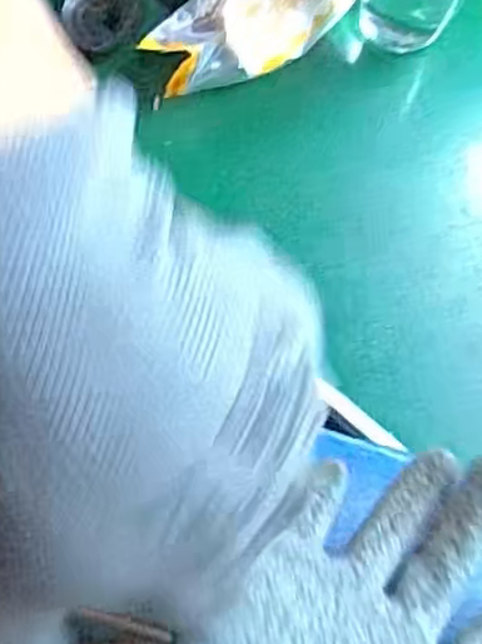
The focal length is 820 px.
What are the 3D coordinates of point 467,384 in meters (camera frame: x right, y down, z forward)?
(0.142, 0.038, 0.543)

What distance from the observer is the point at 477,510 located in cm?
31.2

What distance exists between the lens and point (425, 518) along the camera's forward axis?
0.32m

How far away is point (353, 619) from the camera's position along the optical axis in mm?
273

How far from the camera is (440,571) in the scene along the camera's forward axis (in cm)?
30.1

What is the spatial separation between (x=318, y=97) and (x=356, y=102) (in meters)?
0.03

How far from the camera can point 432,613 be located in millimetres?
293

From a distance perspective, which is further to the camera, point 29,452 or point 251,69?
point 251,69

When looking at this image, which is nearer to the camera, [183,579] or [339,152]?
[183,579]

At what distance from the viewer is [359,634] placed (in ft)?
0.89

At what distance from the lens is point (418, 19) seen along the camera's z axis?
59.0cm

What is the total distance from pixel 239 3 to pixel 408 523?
36.9 centimetres

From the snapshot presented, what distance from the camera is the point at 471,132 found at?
590mm

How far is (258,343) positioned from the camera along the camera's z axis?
0.17 metres

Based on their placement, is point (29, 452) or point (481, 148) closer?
point (29, 452)

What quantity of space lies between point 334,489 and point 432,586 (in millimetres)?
48

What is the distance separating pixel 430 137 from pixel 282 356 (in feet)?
1.48

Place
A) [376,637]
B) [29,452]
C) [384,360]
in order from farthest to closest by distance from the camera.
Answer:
1. [384,360]
2. [376,637]
3. [29,452]

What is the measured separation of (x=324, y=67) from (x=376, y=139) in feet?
0.22

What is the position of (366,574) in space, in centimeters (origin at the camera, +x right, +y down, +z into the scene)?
(4.1, 8.3, 29.0)

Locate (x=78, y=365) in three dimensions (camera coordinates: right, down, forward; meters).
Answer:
(-0.029, 0.008, 0.148)

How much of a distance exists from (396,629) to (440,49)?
446mm

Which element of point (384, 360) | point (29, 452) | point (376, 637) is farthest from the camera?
point (384, 360)
